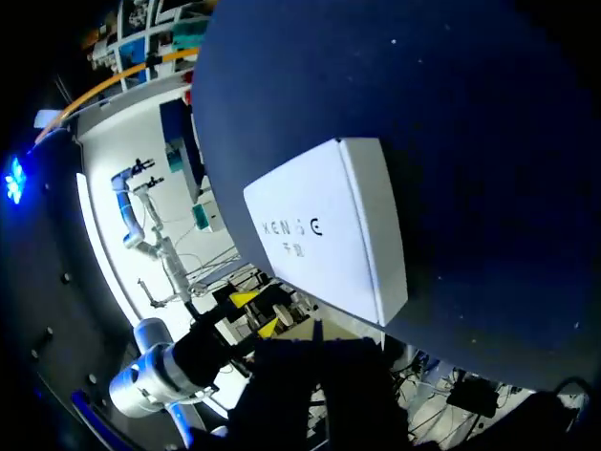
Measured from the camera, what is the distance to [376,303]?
135 mm

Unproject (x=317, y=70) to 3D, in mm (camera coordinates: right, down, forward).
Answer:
(12, -137, 137)

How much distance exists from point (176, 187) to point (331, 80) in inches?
125.09

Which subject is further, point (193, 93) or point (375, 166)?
point (193, 93)

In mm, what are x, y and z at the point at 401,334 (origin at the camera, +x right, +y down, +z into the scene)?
(113, 122, 179)

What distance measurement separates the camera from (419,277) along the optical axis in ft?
0.46

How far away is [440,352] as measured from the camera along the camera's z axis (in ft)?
0.45

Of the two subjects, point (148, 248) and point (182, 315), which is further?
point (182, 315)

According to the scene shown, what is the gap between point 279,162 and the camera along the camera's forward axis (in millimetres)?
247

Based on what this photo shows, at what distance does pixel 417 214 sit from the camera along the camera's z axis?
0.12 metres

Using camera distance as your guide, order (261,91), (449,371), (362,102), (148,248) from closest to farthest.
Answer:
(362,102), (261,91), (449,371), (148,248)

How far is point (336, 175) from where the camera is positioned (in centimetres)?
12.2

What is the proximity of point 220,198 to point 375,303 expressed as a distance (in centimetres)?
61.6

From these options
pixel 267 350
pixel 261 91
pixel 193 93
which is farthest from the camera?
pixel 193 93

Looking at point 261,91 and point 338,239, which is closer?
point 338,239

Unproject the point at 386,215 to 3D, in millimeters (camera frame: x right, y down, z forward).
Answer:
(60, -8, 131)

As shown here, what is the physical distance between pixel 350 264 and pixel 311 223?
0.156 ft

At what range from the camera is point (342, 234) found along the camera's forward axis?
13.9 centimetres

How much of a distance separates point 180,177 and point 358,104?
3216 millimetres

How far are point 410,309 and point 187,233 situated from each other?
10.412 feet

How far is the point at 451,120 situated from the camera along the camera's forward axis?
7.9 cm

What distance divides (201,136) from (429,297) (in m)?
0.74

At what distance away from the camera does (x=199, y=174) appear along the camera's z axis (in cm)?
115.0
